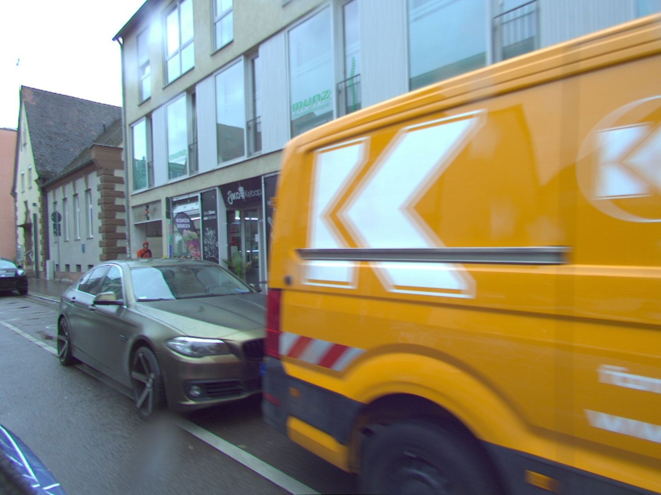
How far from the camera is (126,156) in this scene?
19333 mm

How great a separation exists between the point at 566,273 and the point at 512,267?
24cm

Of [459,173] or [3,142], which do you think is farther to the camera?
[3,142]

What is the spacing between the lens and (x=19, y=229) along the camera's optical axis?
3055 centimetres

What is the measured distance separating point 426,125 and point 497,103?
310 millimetres

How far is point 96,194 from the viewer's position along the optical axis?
1934 cm

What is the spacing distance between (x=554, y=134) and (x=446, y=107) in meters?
0.46

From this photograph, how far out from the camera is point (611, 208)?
4.52 ft

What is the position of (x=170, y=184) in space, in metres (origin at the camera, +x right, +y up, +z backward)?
(-5.16, 1.99, -13.59)

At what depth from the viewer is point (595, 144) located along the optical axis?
1.45m

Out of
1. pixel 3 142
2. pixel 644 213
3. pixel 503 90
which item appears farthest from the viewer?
pixel 3 142

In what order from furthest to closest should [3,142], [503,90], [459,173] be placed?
[3,142] > [459,173] > [503,90]

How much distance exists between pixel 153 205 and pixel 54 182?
39.4 ft

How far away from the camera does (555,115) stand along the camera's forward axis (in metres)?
1.54

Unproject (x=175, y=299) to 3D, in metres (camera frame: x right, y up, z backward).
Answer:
(-2.14, -0.71, -5.83)

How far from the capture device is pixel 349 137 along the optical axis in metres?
2.13

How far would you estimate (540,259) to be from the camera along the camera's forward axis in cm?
145

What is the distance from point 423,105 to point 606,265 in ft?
3.20

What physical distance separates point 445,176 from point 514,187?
283mm

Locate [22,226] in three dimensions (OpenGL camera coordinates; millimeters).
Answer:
(-21572, 1424, -29775)

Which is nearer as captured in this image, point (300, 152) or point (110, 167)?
point (300, 152)

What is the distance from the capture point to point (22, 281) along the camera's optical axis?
660 inches

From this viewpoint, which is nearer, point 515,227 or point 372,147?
point 515,227
